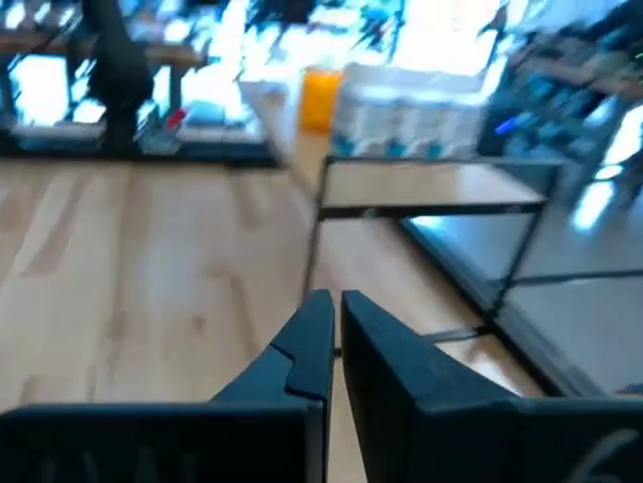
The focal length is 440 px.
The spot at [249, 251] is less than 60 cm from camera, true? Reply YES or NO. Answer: YES
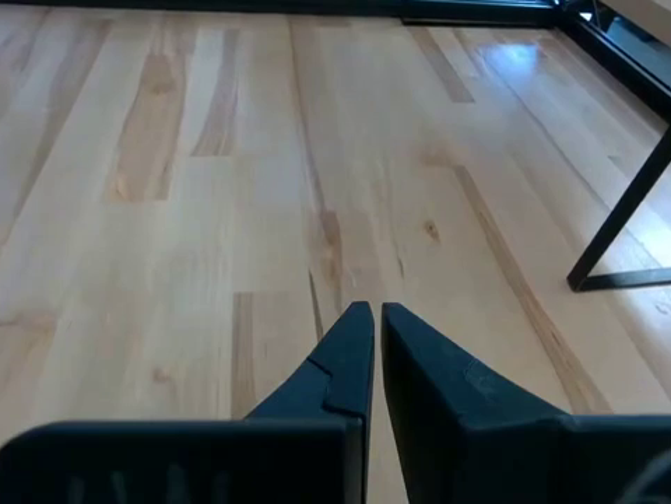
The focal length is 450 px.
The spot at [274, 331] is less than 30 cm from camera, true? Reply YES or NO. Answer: YES
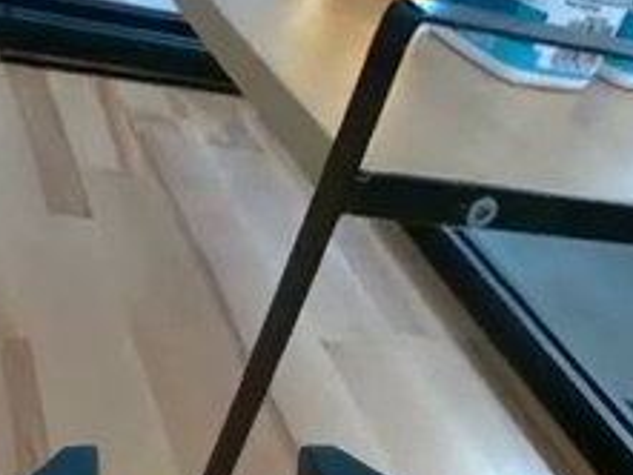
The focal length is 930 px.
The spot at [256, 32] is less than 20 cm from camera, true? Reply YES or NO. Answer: NO
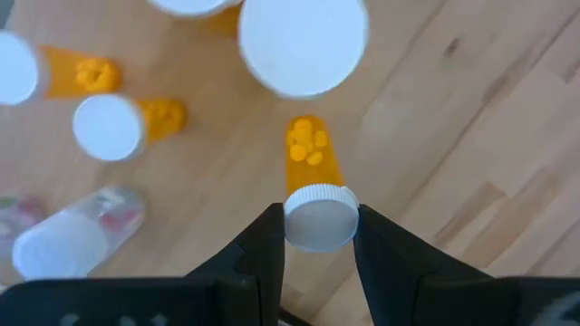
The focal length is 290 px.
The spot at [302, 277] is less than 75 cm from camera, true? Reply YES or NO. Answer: YES
